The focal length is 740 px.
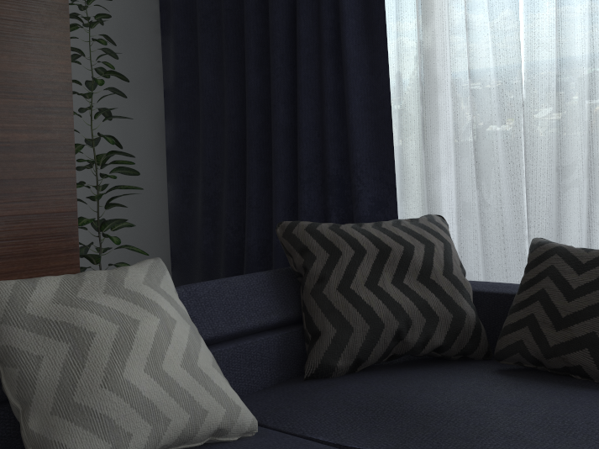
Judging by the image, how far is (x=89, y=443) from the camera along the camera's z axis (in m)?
1.40

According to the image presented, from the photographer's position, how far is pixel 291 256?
7.42 feet

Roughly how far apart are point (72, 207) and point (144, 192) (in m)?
1.46

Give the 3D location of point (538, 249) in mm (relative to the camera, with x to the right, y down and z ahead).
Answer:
(699, 72, 2144)

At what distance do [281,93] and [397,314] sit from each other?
1.77 m

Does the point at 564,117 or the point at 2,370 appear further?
the point at 564,117

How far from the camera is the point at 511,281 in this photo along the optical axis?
296 cm

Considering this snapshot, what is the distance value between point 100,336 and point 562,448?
36.9 inches

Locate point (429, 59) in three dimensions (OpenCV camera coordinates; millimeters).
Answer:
(553, -701, 3097)

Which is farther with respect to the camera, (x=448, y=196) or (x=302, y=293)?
(x=448, y=196)

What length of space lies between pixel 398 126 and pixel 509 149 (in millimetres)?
550

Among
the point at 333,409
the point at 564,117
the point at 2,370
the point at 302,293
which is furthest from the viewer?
the point at 564,117

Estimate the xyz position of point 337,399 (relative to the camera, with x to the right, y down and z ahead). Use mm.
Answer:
(95, 434, 1871)

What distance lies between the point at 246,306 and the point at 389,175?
53.1 inches

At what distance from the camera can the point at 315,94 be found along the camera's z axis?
3.50 metres

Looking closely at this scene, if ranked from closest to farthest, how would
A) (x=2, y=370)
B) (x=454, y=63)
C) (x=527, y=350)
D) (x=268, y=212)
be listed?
(x=2, y=370) → (x=527, y=350) → (x=454, y=63) → (x=268, y=212)

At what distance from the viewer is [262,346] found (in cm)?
207

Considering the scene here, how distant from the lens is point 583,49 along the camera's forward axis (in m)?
2.69

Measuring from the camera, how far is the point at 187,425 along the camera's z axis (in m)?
1.54

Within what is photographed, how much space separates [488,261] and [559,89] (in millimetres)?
739

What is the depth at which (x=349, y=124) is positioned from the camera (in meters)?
3.33

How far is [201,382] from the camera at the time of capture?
161cm

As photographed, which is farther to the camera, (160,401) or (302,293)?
(302,293)
